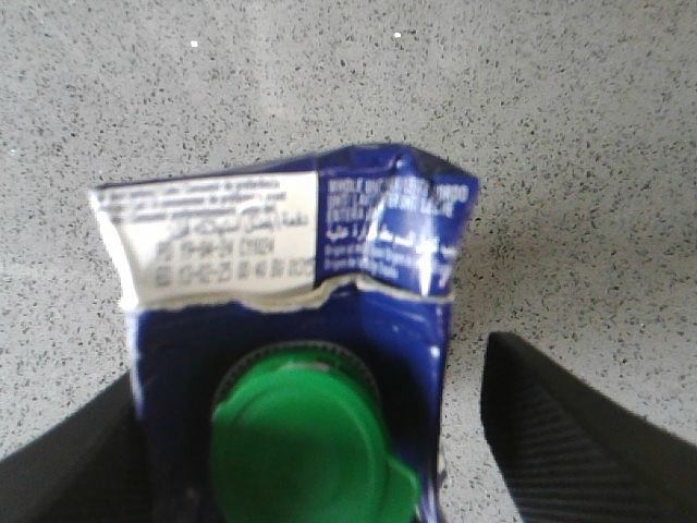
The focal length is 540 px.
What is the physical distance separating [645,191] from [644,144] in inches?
1.00

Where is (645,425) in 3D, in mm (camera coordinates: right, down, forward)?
(43, 27, 78)

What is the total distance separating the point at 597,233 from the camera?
284mm

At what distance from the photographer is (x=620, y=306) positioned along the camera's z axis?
27.9cm

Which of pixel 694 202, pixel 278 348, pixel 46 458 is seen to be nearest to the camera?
pixel 46 458

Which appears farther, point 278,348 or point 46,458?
point 278,348

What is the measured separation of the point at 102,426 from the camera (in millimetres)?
80

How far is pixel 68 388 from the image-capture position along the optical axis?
28.5cm

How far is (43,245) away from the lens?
29.4 cm

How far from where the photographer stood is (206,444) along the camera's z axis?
3.75 inches

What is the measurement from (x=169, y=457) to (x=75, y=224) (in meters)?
0.24

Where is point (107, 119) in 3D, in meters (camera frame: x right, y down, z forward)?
(-0.134, -0.067, 0.301)

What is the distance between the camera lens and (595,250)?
0.28m

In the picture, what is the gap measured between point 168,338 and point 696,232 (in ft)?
0.94

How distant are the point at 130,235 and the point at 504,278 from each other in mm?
228

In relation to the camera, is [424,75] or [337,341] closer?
[337,341]

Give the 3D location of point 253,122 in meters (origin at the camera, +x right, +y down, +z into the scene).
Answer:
(-0.053, -0.065, 0.298)

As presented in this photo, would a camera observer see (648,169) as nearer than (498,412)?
No

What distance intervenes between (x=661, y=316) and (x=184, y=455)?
263mm

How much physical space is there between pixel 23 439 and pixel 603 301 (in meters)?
0.31

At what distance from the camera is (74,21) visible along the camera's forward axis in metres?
0.31

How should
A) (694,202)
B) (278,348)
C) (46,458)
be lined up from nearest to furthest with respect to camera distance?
(46,458) → (278,348) → (694,202)

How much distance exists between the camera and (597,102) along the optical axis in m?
0.29
